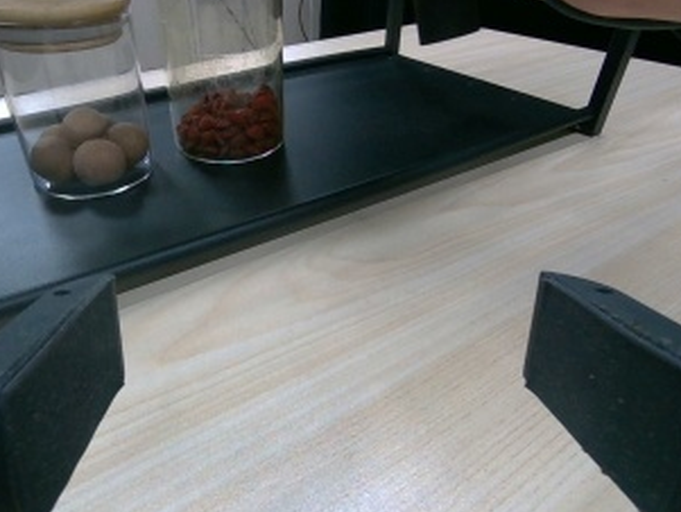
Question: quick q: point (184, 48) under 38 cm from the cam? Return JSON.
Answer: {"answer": true}

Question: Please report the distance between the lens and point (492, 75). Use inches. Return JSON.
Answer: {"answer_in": 18}

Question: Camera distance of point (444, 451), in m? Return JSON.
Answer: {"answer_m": 0.14}

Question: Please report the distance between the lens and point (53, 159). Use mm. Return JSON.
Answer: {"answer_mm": 217}

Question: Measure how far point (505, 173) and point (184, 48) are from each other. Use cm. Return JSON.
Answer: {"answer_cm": 19}

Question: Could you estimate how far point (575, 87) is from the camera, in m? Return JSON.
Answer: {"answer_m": 0.43}

